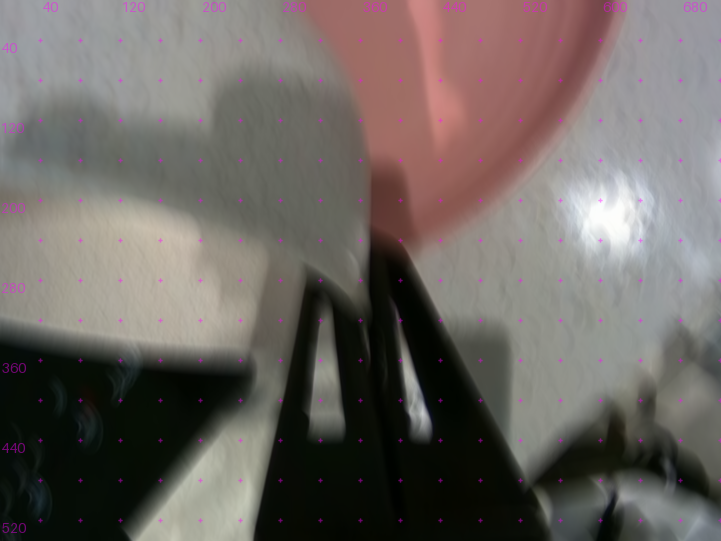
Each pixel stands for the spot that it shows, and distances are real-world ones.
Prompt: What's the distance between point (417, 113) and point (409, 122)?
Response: 4 millimeters

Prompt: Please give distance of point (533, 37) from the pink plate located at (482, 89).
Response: 21 millimeters

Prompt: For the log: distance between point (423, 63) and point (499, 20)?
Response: 27 millimeters

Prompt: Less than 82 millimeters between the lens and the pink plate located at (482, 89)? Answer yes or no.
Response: no

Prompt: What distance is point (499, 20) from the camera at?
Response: 191 millimeters

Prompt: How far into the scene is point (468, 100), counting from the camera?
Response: 196 millimeters

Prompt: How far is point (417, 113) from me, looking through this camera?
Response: 201 millimeters

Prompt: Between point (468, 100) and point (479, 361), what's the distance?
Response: 93 millimeters

